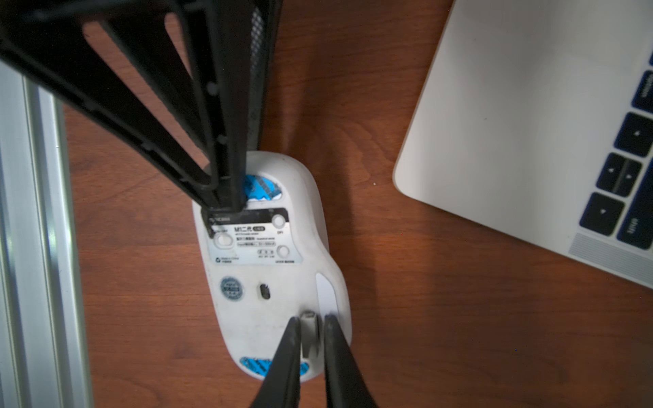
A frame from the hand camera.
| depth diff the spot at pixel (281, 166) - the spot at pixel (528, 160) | -1 inch. |
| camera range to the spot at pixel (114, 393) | 6 inches. |
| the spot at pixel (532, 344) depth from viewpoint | 5 inches. |
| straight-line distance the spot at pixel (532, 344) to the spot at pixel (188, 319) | 8 inches. |
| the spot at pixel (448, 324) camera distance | 5 inches. |
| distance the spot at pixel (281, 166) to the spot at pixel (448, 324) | 5 inches. |
